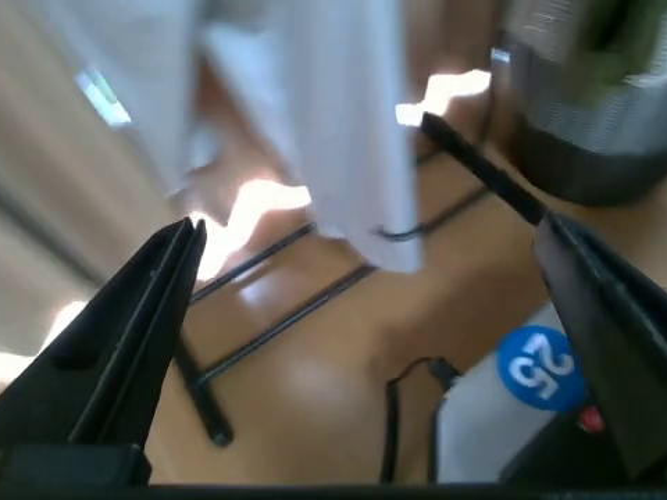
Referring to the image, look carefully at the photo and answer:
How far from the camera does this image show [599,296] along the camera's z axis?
15.4 centimetres

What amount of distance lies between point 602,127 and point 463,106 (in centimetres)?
36.1

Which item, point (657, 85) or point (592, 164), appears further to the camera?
point (592, 164)

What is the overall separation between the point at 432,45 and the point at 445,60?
6.4cm

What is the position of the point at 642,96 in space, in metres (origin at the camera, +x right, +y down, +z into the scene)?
(0.486, -0.242, 0.705)

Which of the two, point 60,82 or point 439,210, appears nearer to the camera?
point 60,82

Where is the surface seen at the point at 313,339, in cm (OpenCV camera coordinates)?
(-3.8, 16.8, 84.8)

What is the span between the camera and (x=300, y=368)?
82.1 centimetres

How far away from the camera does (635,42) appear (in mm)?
642

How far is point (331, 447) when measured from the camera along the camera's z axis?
746 mm

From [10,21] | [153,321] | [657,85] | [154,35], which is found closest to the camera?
[153,321]

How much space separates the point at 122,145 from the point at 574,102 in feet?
2.553

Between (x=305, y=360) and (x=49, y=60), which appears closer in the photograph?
(x=49, y=60)

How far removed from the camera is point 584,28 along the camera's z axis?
693 mm

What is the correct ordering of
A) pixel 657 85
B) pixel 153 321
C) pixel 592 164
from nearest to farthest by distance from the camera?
pixel 153 321 < pixel 657 85 < pixel 592 164

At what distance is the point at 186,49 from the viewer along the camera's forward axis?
44.9cm

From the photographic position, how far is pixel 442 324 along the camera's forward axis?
2.754 ft

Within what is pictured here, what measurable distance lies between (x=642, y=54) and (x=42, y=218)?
93.9 centimetres

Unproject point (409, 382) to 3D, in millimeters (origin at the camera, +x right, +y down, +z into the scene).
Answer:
(132, 233, 794)

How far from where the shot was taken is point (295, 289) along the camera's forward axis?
90.8 centimetres

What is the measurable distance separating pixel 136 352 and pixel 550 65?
0.875 meters

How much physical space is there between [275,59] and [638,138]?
66.5 cm

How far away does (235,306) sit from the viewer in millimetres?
904
